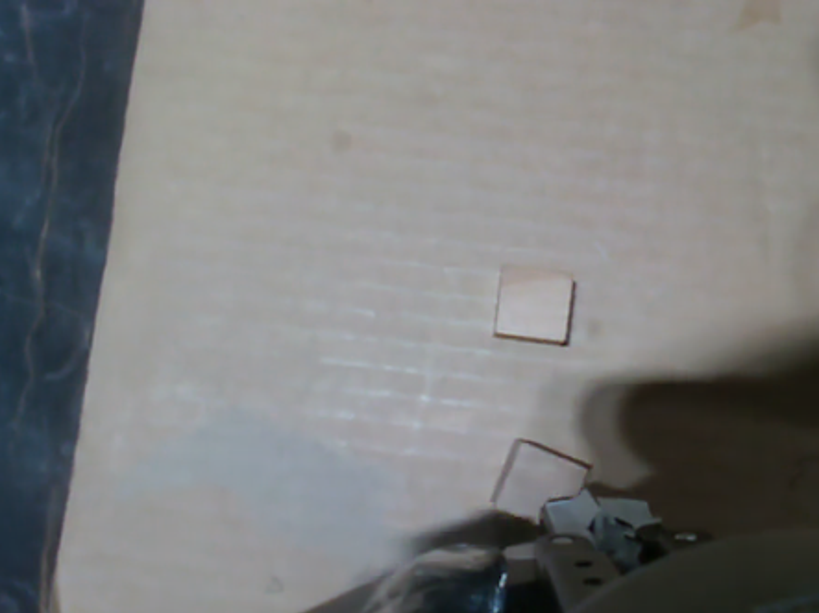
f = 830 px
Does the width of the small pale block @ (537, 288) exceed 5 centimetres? No.
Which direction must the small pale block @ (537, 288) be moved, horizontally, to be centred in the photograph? left
